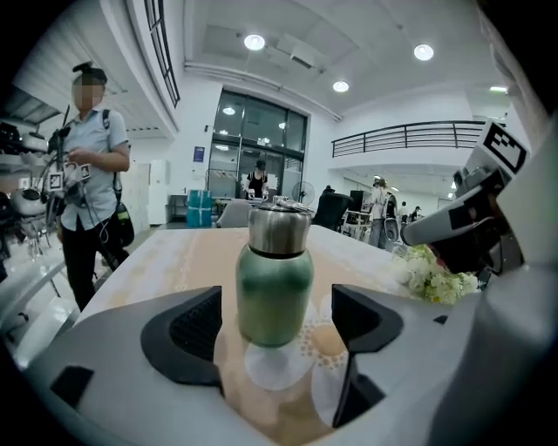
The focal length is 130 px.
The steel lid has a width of 44 mm.
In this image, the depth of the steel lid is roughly 90 mm.
